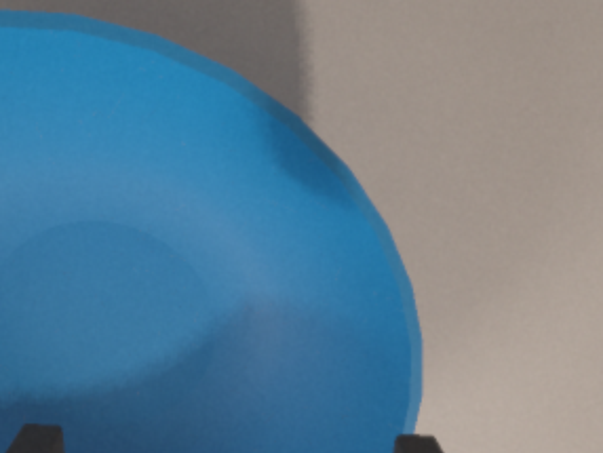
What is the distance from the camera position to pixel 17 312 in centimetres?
15.8

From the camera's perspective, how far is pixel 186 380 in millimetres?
173

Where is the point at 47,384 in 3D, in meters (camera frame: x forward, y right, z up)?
(0.166, -0.088, -0.055)

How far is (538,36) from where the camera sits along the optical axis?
6.44 inches

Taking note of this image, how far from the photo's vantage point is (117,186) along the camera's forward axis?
0.151m

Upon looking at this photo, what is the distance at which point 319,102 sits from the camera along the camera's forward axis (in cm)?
15.9

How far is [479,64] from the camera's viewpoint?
163 millimetres

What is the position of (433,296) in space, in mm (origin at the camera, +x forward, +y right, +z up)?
(182, 43, -24)

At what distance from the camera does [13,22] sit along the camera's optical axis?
0.320 feet

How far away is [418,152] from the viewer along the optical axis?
0.167 m
